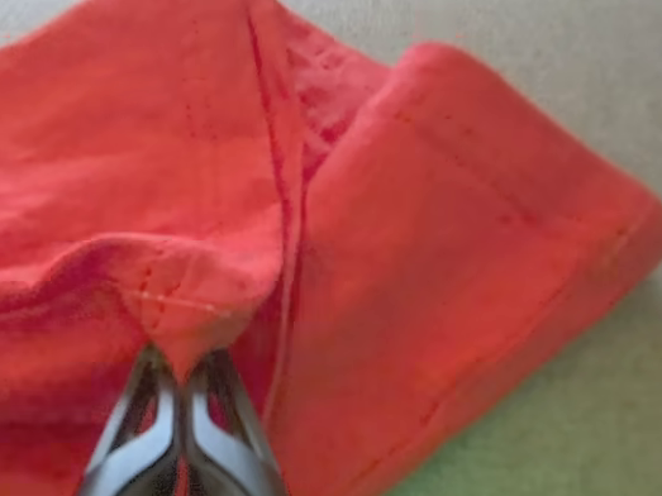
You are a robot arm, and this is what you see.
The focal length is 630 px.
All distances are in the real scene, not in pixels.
<question>The spot at x=580, y=425 is how far from the spot at x=271, y=184?</question>
<answer>roughly 7.3 centimetres</answer>
<question>The spot at x=405, y=314 is how far from the spot at x=244, y=200?</question>
<answer>roughly 3.8 centimetres</answer>
<question>The spot at x=24, y=113 is how far from the spot at x=517, y=434?</question>
<answer>roughly 13.0 centimetres</answer>
<question>Compare the depth of the spot at x=24, y=113 and the spot at x=405, y=314. Which is farther?</question>
<answer>The spot at x=24, y=113 is further.</answer>
<question>Depth estimate for the spot at x=244, y=200, please.</question>
<answer>Roughly 12.7 centimetres.</answer>
<question>what depth is the spot at x=532, y=465 at</question>
<answer>11.9 centimetres.</answer>
<question>What is the distance between the camera and the spot at x=517, y=434?</question>
<answer>Estimated at 12.3 centimetres.</answer>
